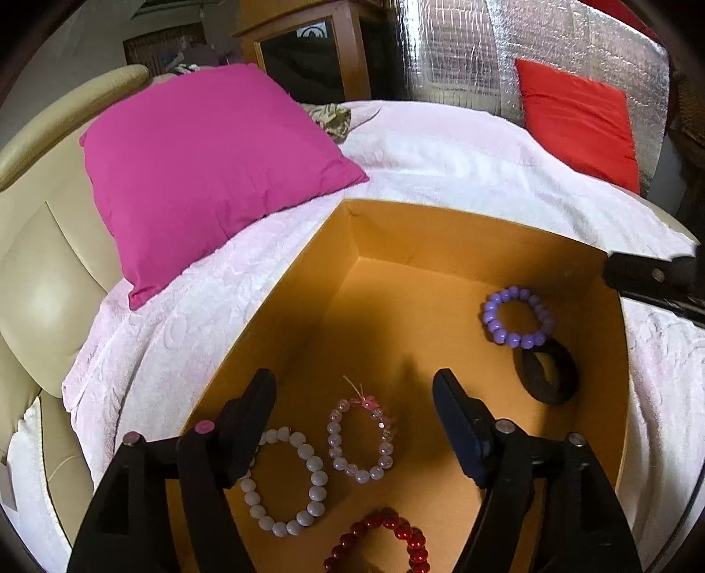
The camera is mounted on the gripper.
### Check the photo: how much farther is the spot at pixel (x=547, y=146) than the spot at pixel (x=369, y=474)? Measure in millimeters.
~344mm

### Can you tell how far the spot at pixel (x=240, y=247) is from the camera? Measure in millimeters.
~305mm

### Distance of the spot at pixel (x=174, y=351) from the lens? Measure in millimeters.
~217mm

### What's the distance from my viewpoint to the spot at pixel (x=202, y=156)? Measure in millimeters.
~268mm

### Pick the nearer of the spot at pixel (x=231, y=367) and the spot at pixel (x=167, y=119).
The spot at pixel (x=231, y=367)

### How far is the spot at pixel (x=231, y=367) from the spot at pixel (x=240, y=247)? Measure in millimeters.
~215mm

